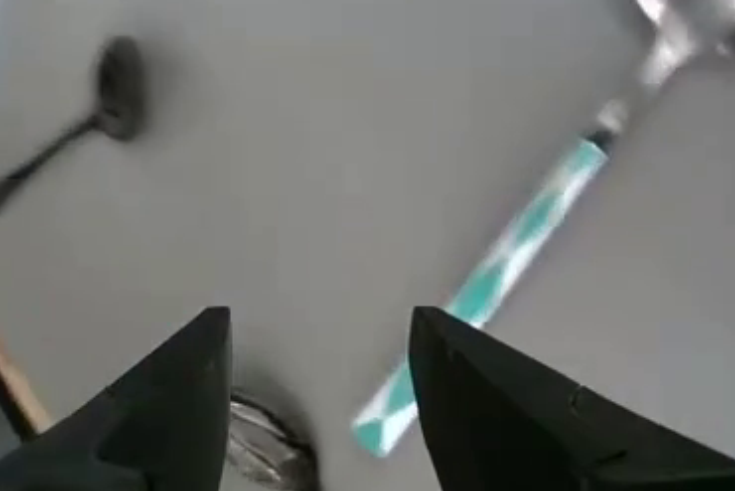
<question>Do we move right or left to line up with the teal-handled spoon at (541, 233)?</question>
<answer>right</answer>
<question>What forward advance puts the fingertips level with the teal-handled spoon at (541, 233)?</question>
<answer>approx. 6.8 cm</answer>
